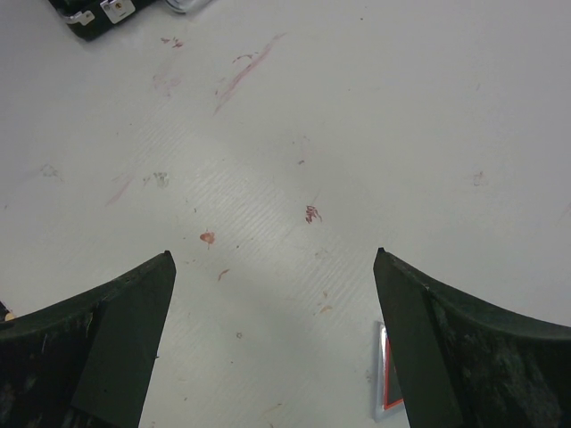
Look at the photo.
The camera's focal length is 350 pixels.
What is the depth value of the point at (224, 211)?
roughly 31.0 centimeters
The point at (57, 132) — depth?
roughly 33.9 centimeters
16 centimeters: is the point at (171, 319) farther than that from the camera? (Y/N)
Y
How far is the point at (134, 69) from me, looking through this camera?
roughly 35.5 centimeters
